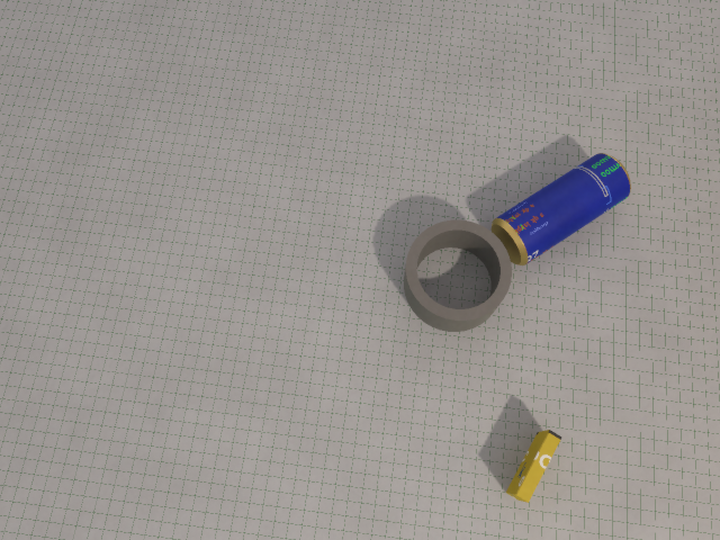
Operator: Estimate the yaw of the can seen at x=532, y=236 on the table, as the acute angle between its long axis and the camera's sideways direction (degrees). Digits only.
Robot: 33
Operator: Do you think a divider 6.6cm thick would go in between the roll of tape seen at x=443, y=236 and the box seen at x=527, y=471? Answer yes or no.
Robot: yes
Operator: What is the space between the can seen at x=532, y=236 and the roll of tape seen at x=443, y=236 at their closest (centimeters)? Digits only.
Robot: 1.0
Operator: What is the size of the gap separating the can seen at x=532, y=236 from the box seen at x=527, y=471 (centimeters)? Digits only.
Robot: 15.3
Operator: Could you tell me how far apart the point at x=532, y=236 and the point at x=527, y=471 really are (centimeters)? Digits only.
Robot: 20.7
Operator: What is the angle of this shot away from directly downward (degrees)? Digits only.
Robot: 18
